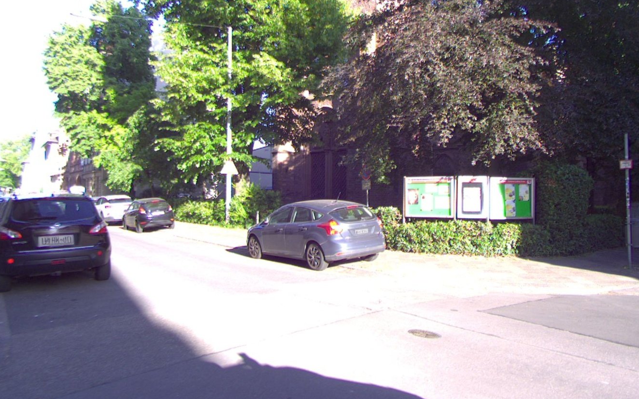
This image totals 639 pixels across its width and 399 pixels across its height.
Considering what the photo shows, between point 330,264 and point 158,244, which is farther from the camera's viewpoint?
point 158,244

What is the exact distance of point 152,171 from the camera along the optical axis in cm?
3400

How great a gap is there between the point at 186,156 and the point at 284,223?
14381 mm

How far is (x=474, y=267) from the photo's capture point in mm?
10402

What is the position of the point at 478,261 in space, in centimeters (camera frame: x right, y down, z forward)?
(369, 138, 1114)

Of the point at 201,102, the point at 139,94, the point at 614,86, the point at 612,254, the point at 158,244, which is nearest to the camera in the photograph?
the point at 614,86

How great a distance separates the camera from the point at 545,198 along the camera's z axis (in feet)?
41.6

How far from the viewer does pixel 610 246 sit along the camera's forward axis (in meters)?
14.1

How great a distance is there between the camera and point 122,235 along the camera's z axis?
1921 centimetres

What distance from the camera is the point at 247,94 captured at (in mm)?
21583

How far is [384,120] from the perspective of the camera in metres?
16.5

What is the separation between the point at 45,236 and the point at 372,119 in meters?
11.6

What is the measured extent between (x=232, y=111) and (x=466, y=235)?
640 inches

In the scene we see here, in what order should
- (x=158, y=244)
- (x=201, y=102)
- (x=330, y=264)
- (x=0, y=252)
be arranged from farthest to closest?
(x=201, y=102) > (x=158, y=244) > (x=330, y=264) > (x=0, y=252)

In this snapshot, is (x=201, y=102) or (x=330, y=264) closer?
(x=330, y=264)

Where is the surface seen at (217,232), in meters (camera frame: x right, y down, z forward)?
(-4.38, 1.36, 20.32)

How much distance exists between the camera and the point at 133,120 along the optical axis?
30.9m

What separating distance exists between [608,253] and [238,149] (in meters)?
16.9

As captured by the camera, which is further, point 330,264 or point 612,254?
point 612,254

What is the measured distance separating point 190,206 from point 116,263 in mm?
15743

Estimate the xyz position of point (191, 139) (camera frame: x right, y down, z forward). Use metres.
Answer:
(-6.23, -2.80, 23.04)

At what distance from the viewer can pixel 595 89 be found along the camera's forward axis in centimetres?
1269

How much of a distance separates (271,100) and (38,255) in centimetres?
1450
